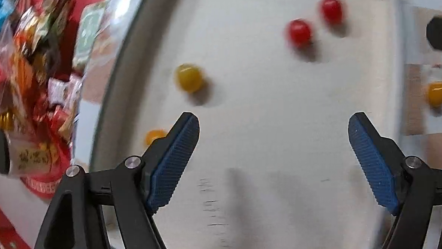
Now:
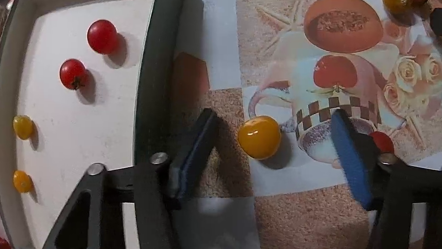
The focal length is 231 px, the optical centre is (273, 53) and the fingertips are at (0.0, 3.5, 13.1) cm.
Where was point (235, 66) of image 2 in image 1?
[418, 51]
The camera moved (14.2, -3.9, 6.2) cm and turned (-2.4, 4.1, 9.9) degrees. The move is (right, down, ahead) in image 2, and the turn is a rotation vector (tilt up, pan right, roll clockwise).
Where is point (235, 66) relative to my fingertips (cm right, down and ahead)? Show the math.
Match in image 1: (418, 51)
Lens distortion: too large to triangulate
Depth by eye ≈ 13.2 cm
Right of the camera = (x - centre x) · depth / focal length = (235 - 273) · 13.2 / 231 = -2.2 cm
Down from the camera = (y - centre y) · depth / focal length = (66 - 53) · 13.2 / 231 = 0.7 cm
Offset = (right, down, depth) - fingertips = (-2.2, 0.7, 13.2) - (0.0, 3.5, 13.1) = (-2.2, -2.8, 0.1) cm
Would the fingertips close on that exact spot? no
